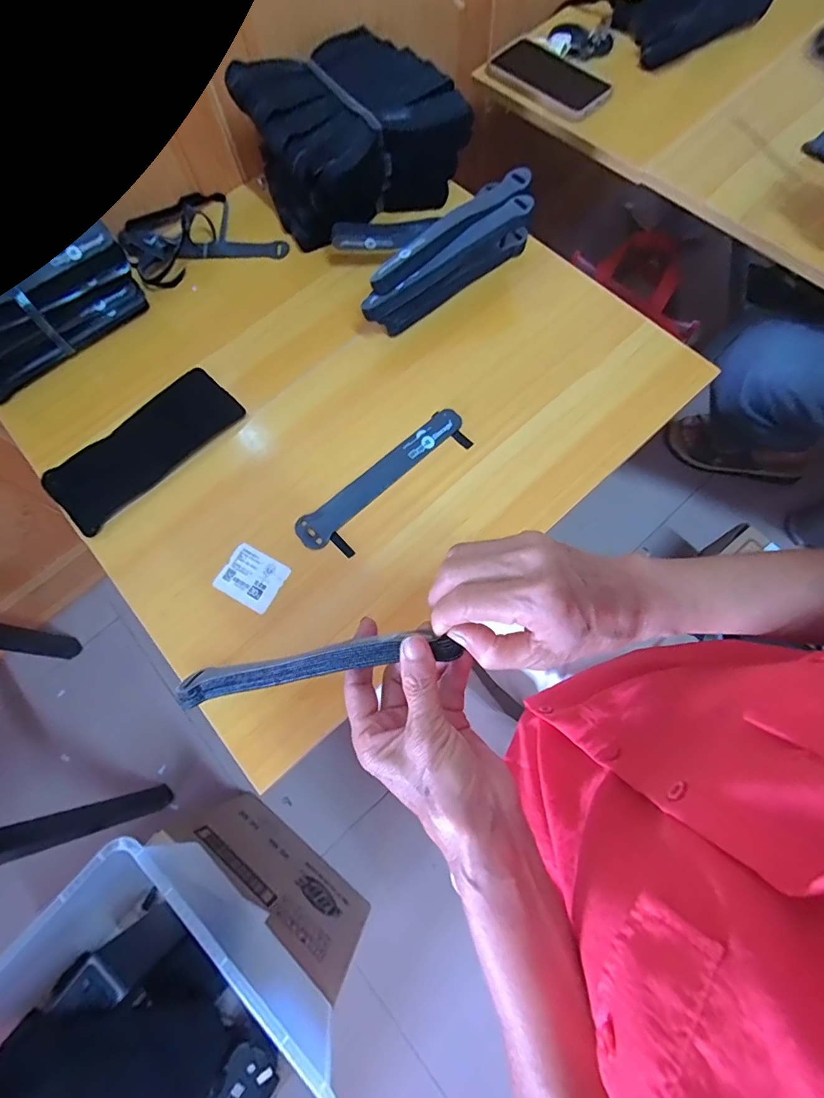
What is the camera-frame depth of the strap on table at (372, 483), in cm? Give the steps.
Opposite edges: (304, 545), (462, 423)
Real size parallel to the image plane ~ 19.4 cm
Size in the image = sqrt((462 - 304)**2 + (545 - 423)**2) = 200 px
Focal length ~ 480 px
Depth = focal length * real size / size in the image = 480 * 19.4 / 200 = 46.6 cm
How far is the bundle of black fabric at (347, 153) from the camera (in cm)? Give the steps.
Opposite edges: (265, 177), (471, 107)
Real size parallel to the image plane ~ 24.8 cm
Size in the image = sqrt((471 - 265)**2 + (177 - 107)**2) = 218 px
Depth = focal length * real size / size in the image = 480 * 24.8 / 218 = 54.6 cm
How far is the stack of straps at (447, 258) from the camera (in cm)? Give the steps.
Opposite edges: (366, 320), (532, 174)
Real size parallel to the image plane ~ 23.0 cm
Size in the image = sqrt((532 - 366)**2 + (320 - 174)**2) = 221 px
Depth = focal length * real size / size in the image = 480 * 23.0 / 221 = 50.0 cm
